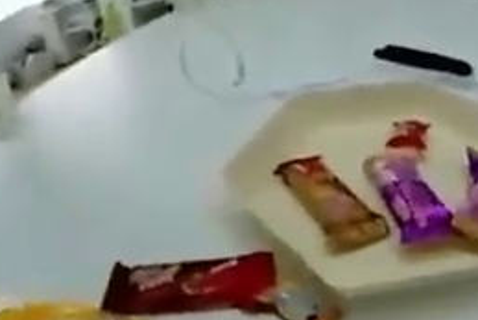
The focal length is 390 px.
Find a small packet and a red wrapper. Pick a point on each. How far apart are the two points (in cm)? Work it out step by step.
Small packet: pixel (351, 226), depth ≈ 20.9 cm
Red wrapper: pixel (170, 287), depth ≈ 20.6 cm
Gap across the image ≈ 10.4 cm
Depth gap = 20.9 − 20.6 = 0.3 cm
Distance = √(gap across the image² + depth gap²) = √(10.4² + 0.3²) = 10.4 cm
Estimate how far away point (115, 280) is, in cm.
21.9
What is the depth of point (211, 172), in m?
0.302
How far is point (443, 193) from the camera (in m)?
0.221
